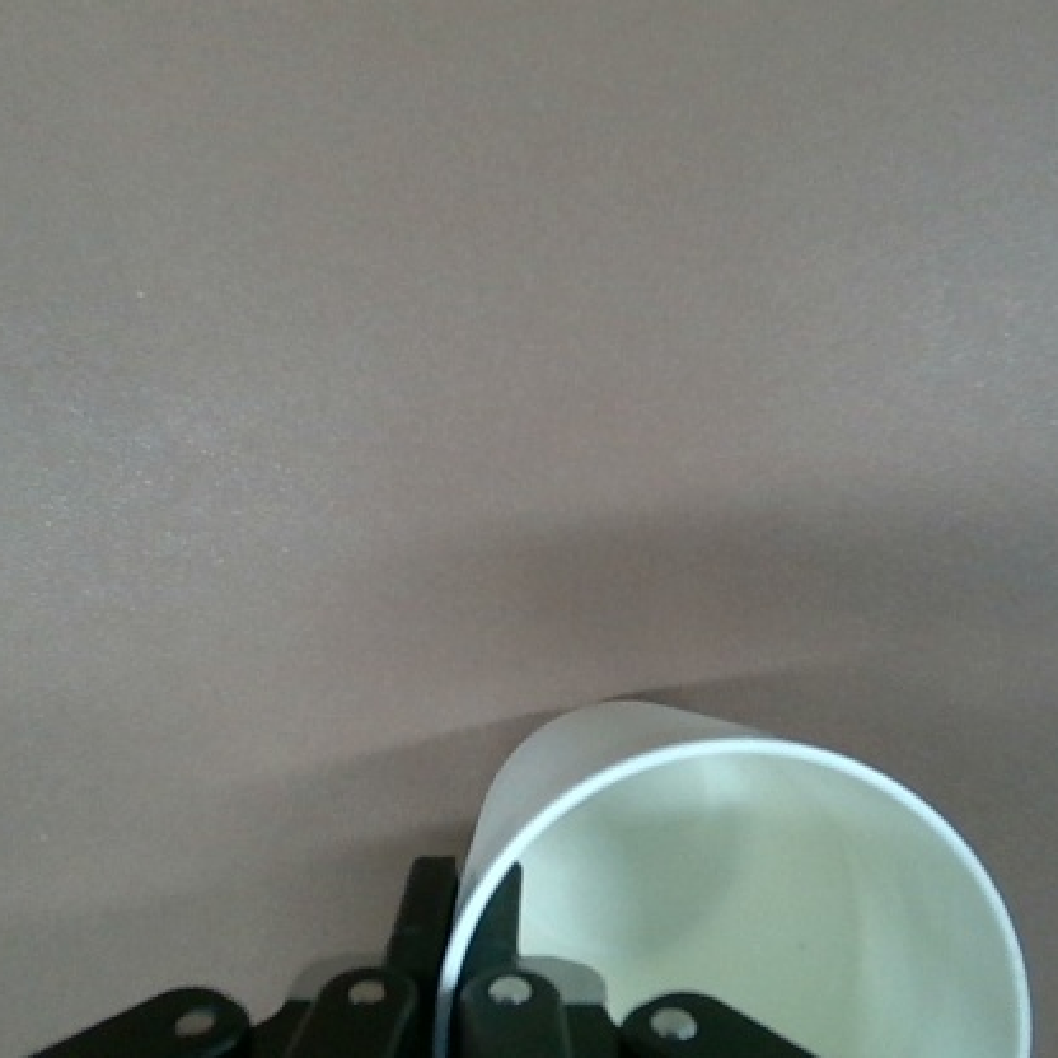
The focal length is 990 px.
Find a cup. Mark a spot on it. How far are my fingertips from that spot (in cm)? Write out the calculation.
Where the fingertips would meet: pixel (462, 953), depth ≈ 16.4 cm
Cup: pixel (705, 855), depth ≈ 19.9 cm
Ahead = object depth - fingertip depth = 19.9 - 16.4 = 3.5 cm
Right of the fingertips ≈ 4.7 cm
Down from the fingertips ≈ -0.7 cm
Total distance = sqrt(ahead^2 + right^2 + down^2) = sqrt(3.5^2 + 4.7^2 + (-0.7)^2) = 5.9 cm
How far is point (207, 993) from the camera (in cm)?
11.6
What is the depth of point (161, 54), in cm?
19.9
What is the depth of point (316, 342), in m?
0.203
